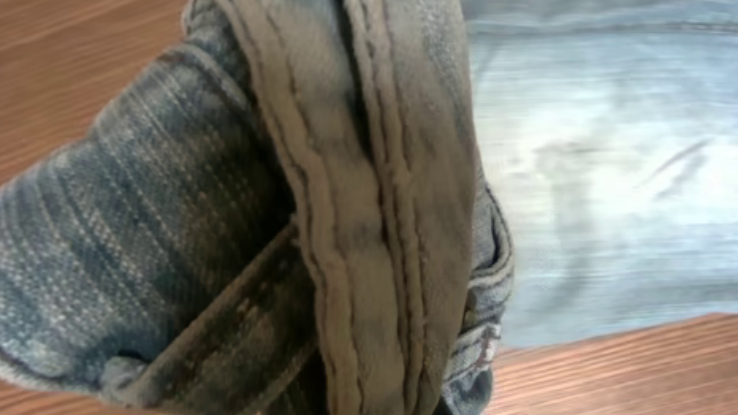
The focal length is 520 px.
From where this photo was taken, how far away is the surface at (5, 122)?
Roughly 13.3 inches

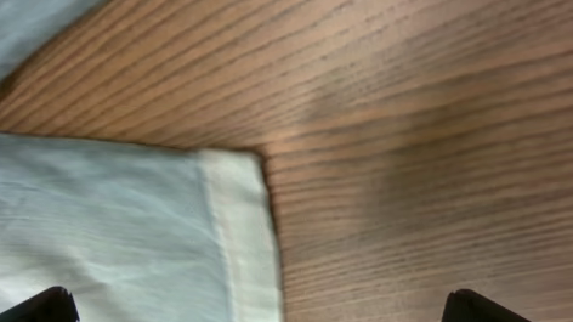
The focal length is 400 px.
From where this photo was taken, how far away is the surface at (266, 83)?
Roughly 8.9 inches

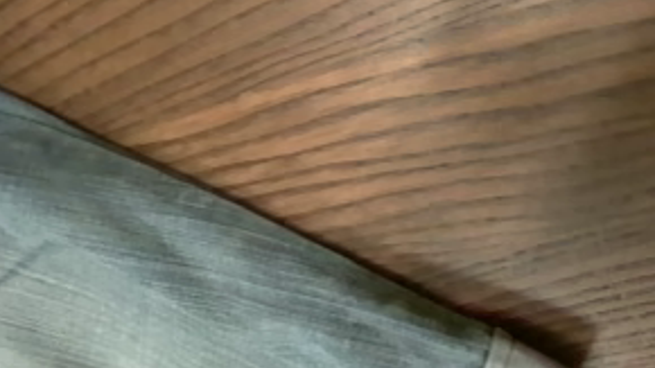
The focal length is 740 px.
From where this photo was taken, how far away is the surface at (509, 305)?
Roughly 9.4 inches

